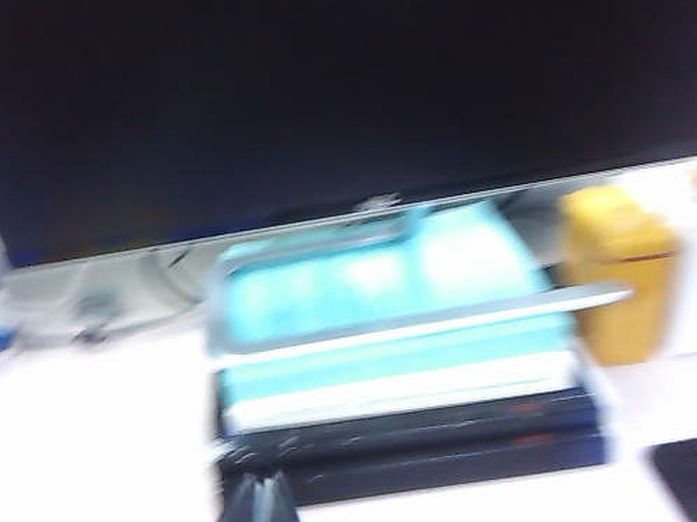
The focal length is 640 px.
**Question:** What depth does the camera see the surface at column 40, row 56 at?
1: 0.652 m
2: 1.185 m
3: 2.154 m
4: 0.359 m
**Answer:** 4

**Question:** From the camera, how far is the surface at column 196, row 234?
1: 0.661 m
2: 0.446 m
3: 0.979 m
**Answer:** 2

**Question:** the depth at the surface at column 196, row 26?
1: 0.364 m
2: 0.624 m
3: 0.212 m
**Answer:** 1

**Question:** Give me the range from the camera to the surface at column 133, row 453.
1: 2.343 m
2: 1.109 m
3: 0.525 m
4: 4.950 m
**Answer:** 3

